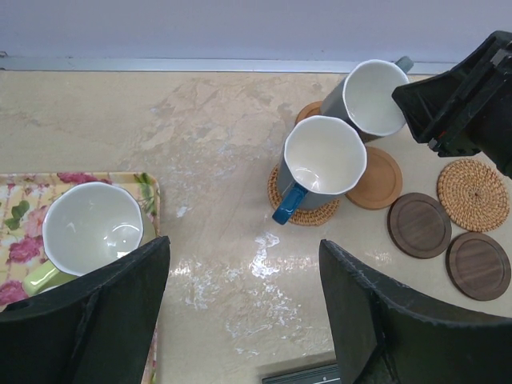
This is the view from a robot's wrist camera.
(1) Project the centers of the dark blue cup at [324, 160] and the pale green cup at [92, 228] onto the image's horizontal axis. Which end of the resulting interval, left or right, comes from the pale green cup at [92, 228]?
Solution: left
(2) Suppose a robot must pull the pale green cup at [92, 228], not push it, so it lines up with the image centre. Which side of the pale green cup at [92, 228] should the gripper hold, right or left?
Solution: right
